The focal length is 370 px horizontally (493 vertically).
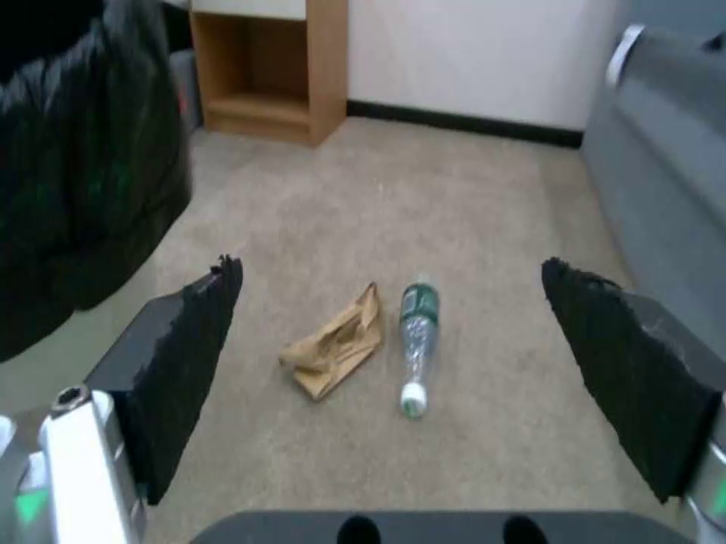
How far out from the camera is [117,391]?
0.070 meters

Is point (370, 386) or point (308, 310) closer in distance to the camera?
point (370, 386)

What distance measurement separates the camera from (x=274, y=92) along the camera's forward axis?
1338mm

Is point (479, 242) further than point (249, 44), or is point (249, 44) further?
point (249, 44)

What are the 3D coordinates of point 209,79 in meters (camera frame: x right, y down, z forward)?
(-0.502, -0.477, 1.200)

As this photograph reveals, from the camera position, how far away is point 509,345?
0.571m

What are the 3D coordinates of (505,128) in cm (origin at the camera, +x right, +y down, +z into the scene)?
(49.3, -37.6, 126.8)

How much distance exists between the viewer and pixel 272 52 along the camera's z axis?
1377 mm

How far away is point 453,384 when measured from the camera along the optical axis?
1.682ft

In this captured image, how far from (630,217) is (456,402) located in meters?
0.509

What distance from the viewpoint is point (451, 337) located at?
0.581 m

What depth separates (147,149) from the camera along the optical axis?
0.916 ft

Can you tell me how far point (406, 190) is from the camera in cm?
95.4

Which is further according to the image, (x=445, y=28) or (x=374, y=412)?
(x=445, y=28)

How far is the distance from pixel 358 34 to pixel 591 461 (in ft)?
3.960

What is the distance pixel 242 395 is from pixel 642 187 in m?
0.743

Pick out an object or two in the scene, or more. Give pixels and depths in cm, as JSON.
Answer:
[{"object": "tan crumpled paper", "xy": [336, 350], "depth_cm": 50.0}, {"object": "small bottle", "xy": [417, 340], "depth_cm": 50.4}]

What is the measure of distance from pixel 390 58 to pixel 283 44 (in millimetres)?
400
